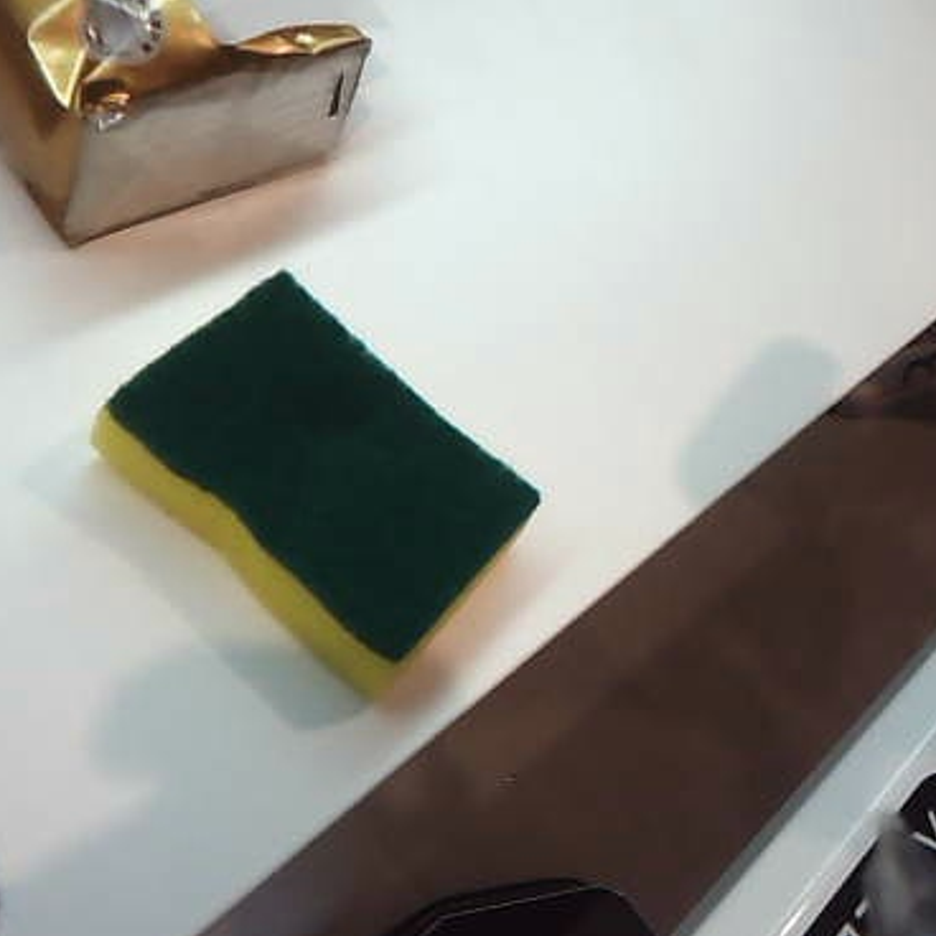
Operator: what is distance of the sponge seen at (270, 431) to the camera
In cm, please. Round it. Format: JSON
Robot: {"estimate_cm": 31}
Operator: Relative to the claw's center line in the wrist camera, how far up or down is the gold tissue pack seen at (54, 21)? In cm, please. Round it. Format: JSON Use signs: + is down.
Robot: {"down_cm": -2}
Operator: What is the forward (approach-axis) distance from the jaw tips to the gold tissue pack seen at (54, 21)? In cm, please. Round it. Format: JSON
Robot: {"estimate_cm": 26}
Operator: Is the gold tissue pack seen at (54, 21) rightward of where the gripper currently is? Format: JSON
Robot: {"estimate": false}
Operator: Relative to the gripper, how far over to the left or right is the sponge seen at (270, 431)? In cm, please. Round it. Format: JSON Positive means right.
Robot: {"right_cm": -6}
